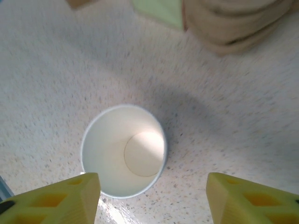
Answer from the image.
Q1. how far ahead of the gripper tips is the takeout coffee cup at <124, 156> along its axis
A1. About 143 millimeters along the axis.

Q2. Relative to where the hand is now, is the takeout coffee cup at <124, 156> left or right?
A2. That's left.

